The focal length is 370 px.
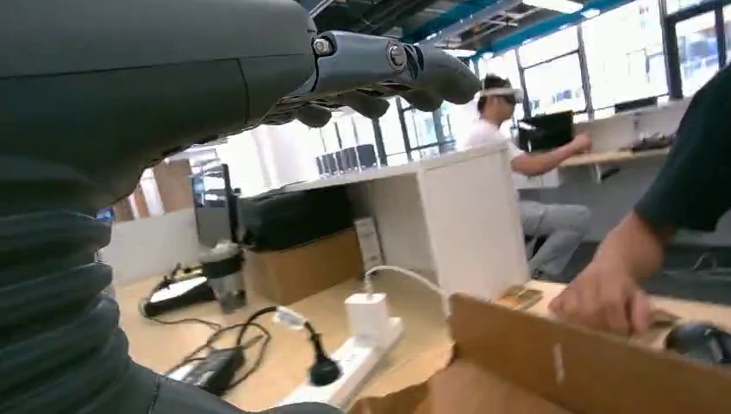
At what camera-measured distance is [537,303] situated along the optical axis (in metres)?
0.59

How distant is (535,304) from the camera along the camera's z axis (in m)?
0.58

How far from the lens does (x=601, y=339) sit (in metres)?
0.21

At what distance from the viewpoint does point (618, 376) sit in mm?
211

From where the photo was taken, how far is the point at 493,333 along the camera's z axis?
29.0 centimetres

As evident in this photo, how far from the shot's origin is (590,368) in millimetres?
225

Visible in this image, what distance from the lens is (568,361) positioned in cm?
23.9

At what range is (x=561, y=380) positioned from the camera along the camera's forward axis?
0.25 m
